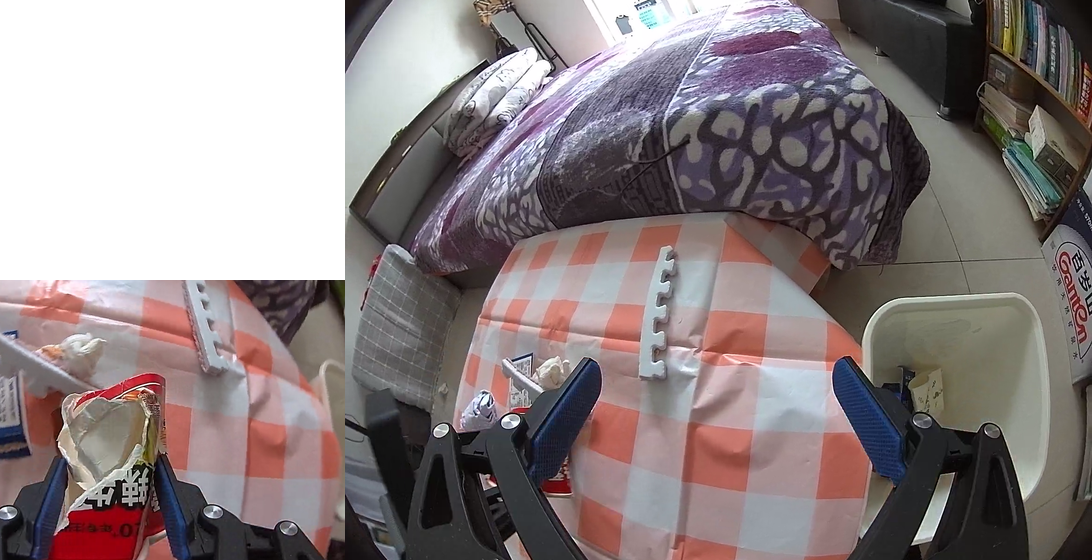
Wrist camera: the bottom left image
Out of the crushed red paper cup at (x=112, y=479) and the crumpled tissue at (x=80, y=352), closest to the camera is the crushed red paper cup.
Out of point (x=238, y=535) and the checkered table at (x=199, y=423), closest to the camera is point (x=238, y=535).
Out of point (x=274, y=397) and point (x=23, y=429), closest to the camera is point (x=23, y=429).
